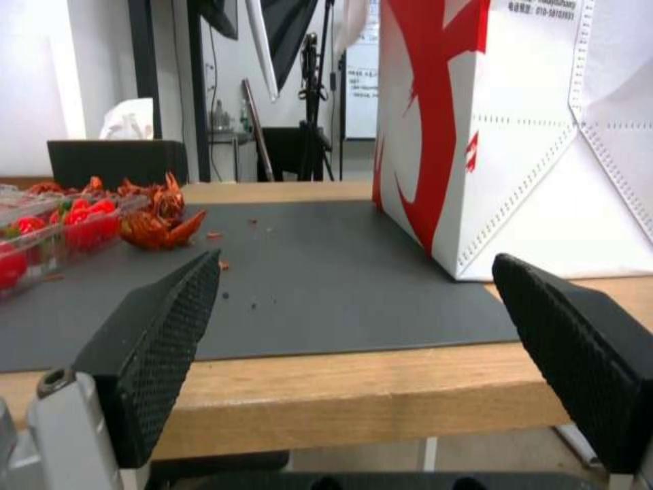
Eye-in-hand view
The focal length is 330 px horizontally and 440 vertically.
> From where this photo was taken, how far away is the bag near (517, 136)?
24.7cm
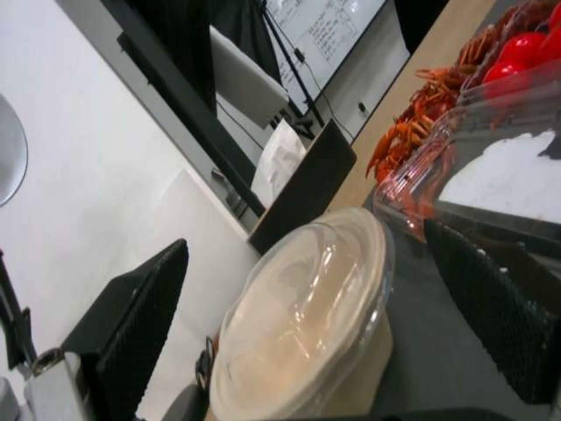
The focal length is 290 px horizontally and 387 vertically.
> From where this photo was taken, how far away is the bowl near (304, 316)?
15.1cm
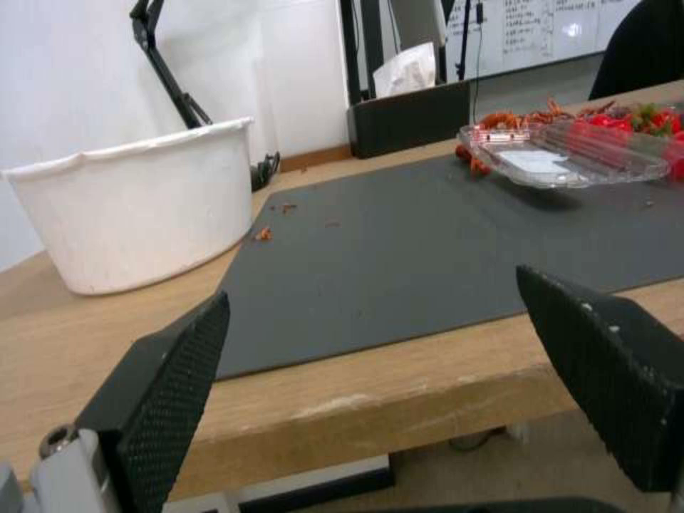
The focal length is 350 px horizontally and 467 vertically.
> From where this photo was taken, how far away is point (663, 348)?
7.0cm
